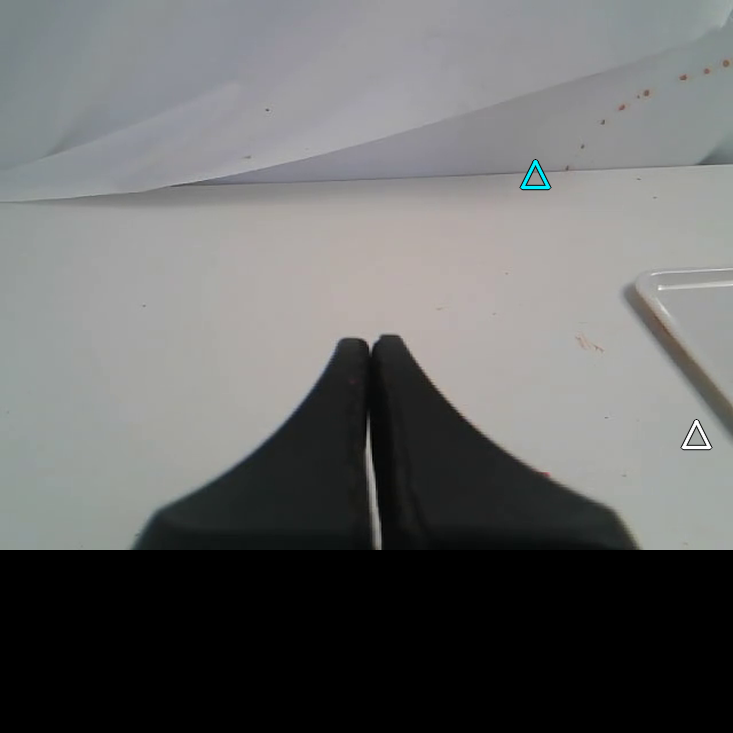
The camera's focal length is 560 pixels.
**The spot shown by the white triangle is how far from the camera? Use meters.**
Roughly 0.337 m.

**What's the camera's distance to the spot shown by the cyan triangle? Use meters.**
Roughly 0.688 m.

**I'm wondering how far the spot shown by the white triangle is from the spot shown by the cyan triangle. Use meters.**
Roughly 0.405 m.

